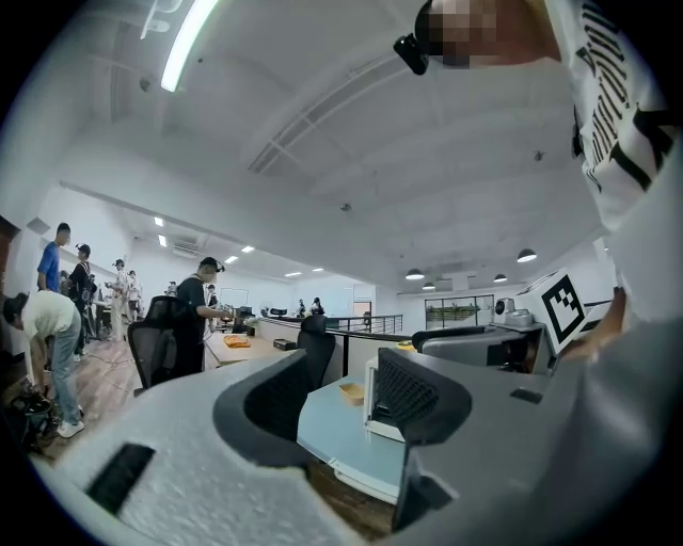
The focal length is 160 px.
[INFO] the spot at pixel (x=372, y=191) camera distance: 3.18 m
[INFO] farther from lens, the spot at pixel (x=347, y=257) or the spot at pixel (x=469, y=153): the spot at pixel (x=347, y=257)
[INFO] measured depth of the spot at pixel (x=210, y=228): 1.93 m
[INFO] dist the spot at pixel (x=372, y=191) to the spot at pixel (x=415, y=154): 1.16 m
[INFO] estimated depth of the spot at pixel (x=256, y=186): 2.45 m
